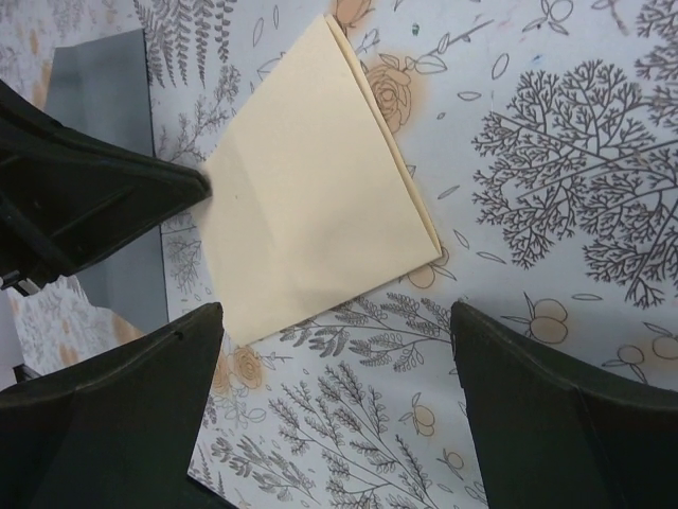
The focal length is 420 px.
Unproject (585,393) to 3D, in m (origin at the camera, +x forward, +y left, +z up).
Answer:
(0.074, -0.044, -0.024)

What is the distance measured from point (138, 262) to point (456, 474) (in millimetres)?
267

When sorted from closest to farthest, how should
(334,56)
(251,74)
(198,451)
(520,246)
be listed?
(520,246) < (334,56) < (251,74) < (198,451)

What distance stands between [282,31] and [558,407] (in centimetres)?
17.6

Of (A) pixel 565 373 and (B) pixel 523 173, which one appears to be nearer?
(A) pixel 565 373

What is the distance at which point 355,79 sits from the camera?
161mm

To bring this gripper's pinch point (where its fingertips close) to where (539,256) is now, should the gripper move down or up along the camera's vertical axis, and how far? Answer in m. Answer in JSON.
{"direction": "up", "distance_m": 0.020}

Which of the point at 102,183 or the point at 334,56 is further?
the point at 102,183

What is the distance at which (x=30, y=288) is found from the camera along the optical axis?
0.205 meters

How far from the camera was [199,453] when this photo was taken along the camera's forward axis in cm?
31.7

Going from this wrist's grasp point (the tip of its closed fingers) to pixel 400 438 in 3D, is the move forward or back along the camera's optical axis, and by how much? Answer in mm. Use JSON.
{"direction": "forward", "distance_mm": 32}

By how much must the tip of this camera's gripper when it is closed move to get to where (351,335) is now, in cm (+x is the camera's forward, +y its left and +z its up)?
(4.0, -0.7, -1.6)

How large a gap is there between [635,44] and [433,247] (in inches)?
3.18

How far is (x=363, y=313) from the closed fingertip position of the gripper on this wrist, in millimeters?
35

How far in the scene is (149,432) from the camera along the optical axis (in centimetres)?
9.4

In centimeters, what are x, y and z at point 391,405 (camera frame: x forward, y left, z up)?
(18.2, -2.3, -6.4)

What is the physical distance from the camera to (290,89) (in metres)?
0.183

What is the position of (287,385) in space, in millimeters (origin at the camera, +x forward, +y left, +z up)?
(228, 28, -69)

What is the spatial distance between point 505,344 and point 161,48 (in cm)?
24.9

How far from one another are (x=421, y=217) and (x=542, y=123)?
0.050 meters

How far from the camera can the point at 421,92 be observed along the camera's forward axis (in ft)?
0.474

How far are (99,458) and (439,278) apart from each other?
11.7 cm

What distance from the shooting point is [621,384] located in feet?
0.275

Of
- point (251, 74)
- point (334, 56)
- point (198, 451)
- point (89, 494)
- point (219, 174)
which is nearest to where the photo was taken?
point (89, 494)

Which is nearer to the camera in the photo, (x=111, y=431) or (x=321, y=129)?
(x=111, y=431)

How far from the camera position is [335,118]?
171 mm

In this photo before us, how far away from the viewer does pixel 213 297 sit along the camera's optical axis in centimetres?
25.9
